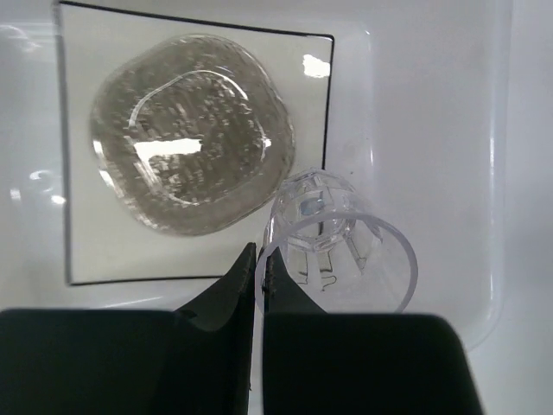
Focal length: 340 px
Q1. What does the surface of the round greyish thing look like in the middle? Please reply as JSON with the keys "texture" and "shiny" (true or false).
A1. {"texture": "mottled and speckled", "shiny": true}

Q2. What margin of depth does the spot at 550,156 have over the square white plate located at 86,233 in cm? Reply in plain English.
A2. 12.6cm, approximately.

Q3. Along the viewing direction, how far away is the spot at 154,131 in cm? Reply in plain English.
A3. The spot at 154,131 sits about 26.6cm away.

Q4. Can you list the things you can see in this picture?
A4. There is a clear plastic cup, a square pale plate with a dark edge, a round greyish glassy dish on top of it, a whitish translucent tray or bin around them, and the black gripper fingers.

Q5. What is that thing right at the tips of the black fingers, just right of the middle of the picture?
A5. It is a clear, see-through plastic cup with its open rim toward the camera.

